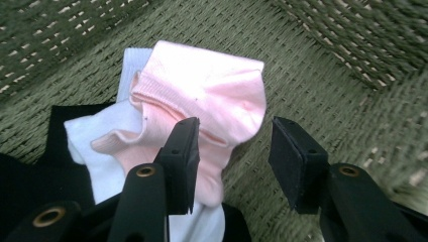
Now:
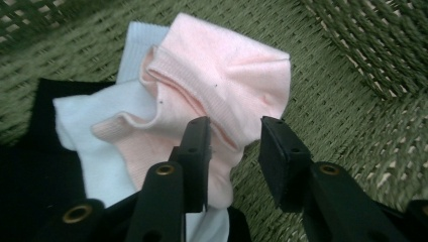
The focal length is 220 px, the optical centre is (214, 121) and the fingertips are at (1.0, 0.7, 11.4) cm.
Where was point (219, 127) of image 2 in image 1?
[204, 132]
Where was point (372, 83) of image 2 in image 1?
[361, 75]
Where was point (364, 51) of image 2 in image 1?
[347, 46]
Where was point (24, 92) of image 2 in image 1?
[42, 119]
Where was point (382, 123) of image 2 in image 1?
[371, 113]
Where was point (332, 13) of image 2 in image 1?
[311, 15]
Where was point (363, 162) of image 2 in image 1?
[351, 152]
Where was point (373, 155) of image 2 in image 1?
[360, 144]
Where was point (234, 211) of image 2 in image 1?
[230, 209]
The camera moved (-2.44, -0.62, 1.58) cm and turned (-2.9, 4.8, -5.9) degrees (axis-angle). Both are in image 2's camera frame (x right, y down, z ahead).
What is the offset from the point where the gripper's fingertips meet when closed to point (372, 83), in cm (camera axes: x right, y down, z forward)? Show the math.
Same point in image 1: (361, 75)
Lens distortion: small
With the camera's turn undone = (361, 75) rotated by (2.9, -4.8, 5.9) degrees = (341, 80)
Parallax in x = 341 - 372 = -31 px
Pixels from centre = 341 - 214 = 127 px
Depth = (focal length · move right - pixels from centre · move ahead) / parallax = (220 · (-2.44) - 127 · 1.58) / (-31) = (-536.8 - 200.66) / (-31) = -737.46 / (-31) = 23.8 cm
Right of the camera ≈ 17.4 cm
Down from the camera ≈ -4.2 cm
From the fingertips = (right, down, depth) - fingertips = (17.4, -4.2, 23.8) - (1.0, 0.7, 11.4) = (16.4, -4.9, 12.4) cm
Between the fingers? no
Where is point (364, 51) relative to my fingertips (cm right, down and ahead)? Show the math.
Same point in image 1: (347, 46)
Lens distortion: small
With the camera's turn undone = (347, 46) rotated by (2.9, -4.8, 5.9) degrees = (332, 50)
Parallax in x = 332 - 364 = -32 px
Pixels from centre = 332 - 214 = 118 px
Depth = (focal length · move right - pixels from centre · move ahead) / parallax = (220 · (-2.44) - 118 · 1.58) / (-32) = (-536.8 - 186.44) / (-32) = -723.24 / (-32) = 22.6 cm
Right of the camera ≈ 15.7 cm
Down from the camera ≈ -7.2 cm
From the fingertips = (right, down, depth) - fingertips = (15.7, -7.2, 22.6) - (1.0, 0.7, 11.4) = (14.7, -7.9, 11.2) cm
Between the fingers? no
